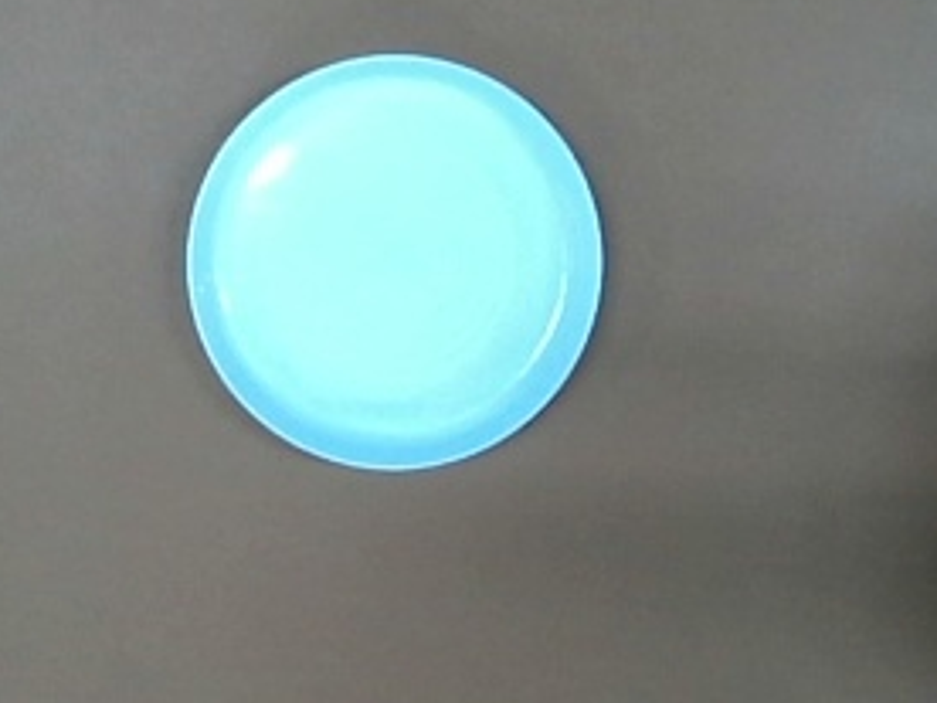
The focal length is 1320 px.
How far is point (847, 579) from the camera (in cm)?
62.2
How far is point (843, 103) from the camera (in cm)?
59.9
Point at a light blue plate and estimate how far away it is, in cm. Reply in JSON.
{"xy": [398, 256], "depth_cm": 60.3}
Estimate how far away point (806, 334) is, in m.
0.610
